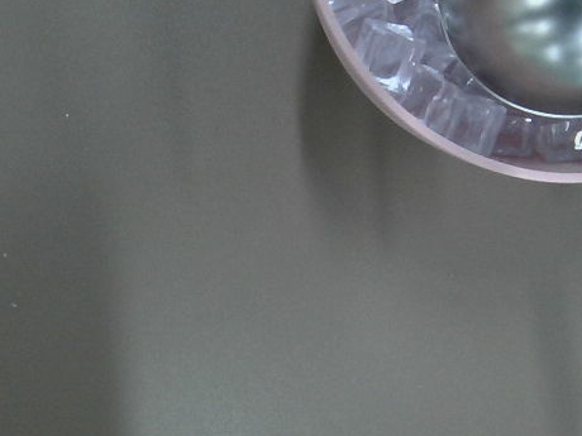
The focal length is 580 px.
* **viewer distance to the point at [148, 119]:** 29.0cm
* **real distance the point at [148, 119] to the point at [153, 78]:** 2.0cm
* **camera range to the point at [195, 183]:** 29.3cm
